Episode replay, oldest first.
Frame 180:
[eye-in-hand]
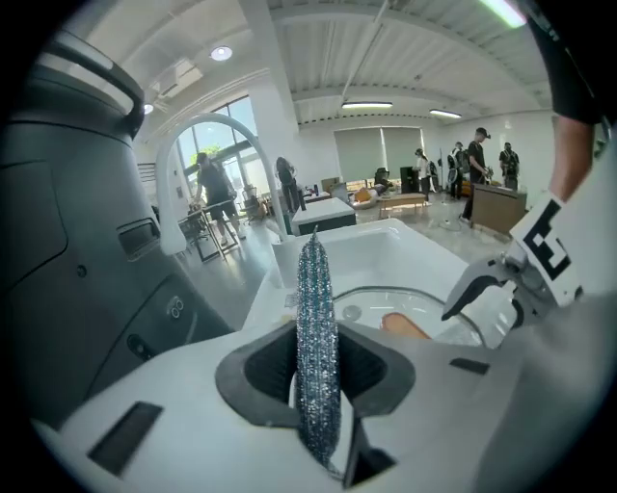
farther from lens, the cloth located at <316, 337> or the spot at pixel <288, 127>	The spot at pixel <288, 127>
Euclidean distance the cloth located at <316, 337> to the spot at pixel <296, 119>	194.3 inches
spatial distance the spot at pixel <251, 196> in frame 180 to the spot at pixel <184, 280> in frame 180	177.8 inches
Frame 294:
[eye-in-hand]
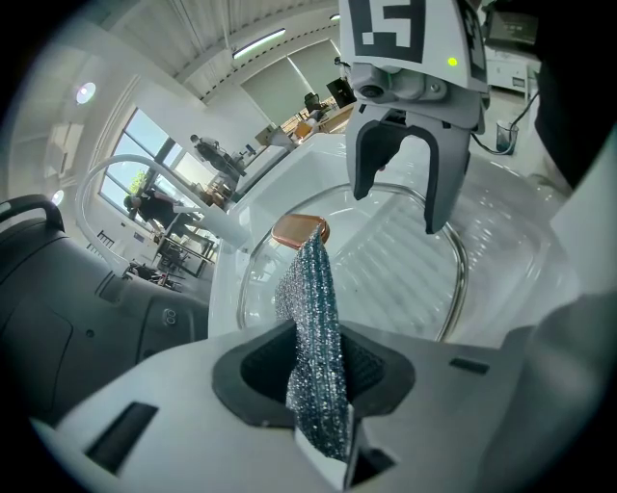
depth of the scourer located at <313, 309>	3.3 inches
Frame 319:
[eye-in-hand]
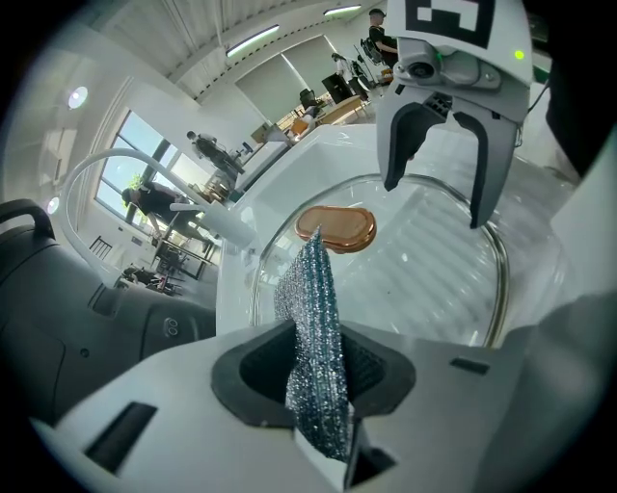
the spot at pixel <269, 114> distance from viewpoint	129.4 inches
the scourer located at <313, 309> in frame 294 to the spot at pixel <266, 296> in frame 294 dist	6.4 inches
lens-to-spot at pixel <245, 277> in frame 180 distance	64.3 inches
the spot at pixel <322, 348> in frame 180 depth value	2.7 inches
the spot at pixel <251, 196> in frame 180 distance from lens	165.7 inches
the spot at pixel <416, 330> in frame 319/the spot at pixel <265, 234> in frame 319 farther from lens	The spot at pixel <265, 234> in frame 319
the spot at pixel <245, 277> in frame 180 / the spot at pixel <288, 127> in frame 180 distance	179.7 inches
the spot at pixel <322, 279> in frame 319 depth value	3.8 inches
